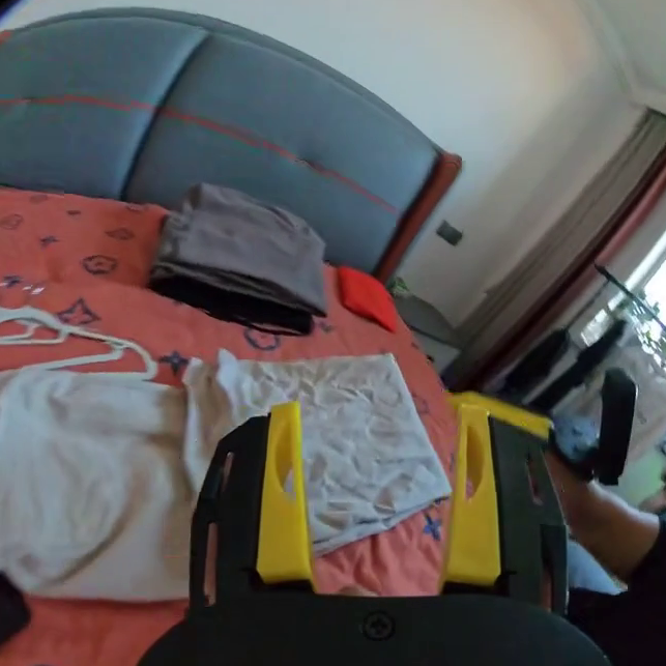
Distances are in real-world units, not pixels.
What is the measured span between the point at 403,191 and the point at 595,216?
3.615 ft

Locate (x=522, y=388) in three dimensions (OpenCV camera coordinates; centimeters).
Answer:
(84.1, 21.4, 110.5)

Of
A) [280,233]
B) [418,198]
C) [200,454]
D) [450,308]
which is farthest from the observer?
[450,308]

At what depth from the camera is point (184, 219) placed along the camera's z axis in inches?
19.55

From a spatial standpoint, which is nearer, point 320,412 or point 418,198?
point 320,412

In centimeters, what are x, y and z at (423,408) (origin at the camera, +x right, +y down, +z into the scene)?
(18.8, 15.4, 57.4)

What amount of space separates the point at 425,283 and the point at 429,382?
0.912 m

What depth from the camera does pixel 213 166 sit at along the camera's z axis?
2.430 ft

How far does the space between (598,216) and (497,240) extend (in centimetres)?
58.6

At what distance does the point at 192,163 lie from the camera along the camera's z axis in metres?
0.716

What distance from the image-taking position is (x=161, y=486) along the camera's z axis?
0.214 m

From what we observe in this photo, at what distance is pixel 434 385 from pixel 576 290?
1108 mm

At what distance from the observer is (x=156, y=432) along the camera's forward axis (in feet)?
0.833

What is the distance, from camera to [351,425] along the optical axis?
362 mm

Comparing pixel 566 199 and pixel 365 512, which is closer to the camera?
pixel 365 512

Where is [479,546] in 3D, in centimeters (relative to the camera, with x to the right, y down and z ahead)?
(3.5, 5.0, 5.1)

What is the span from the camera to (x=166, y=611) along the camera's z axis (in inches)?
5.27

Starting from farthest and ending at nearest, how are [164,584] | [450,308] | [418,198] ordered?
[450,308] → [418,198] → [164,584]

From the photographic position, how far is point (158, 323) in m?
0.398

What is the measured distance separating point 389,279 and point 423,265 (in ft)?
1.314

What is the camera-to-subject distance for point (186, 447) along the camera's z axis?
0.836ft

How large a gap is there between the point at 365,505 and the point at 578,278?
5.068 ft

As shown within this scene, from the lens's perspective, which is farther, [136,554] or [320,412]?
[320,412]
